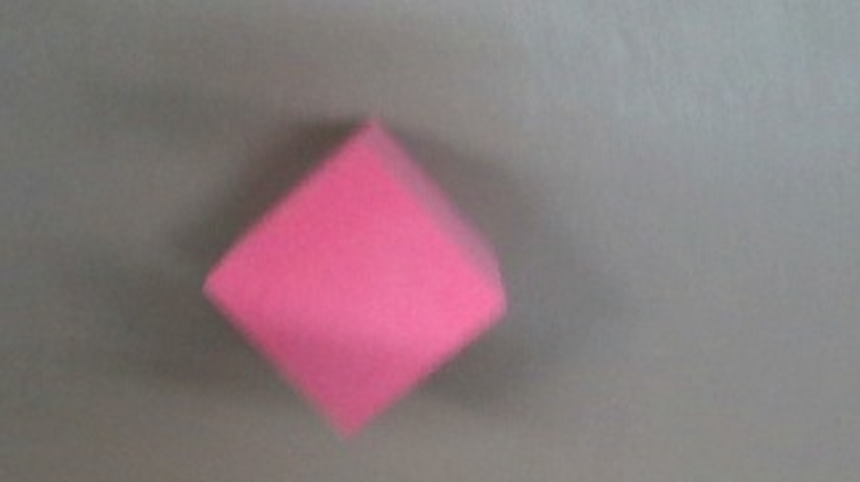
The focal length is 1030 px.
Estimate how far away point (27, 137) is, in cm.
32.8
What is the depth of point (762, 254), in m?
0.32
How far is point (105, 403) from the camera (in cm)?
35.5
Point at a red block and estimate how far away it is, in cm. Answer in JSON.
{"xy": [358, 275], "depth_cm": 26.7}
